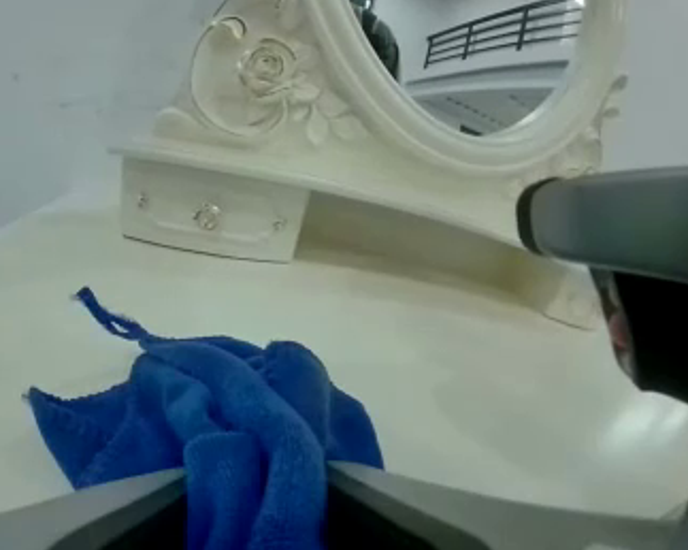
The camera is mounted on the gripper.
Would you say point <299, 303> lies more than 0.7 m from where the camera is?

Nope.

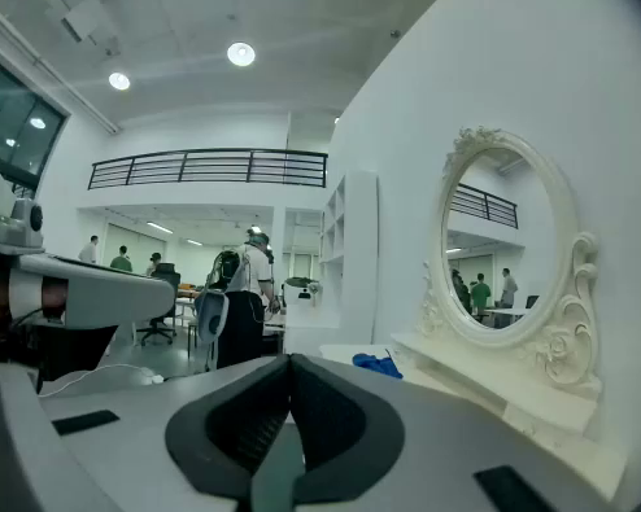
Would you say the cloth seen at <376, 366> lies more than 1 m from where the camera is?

Nope.

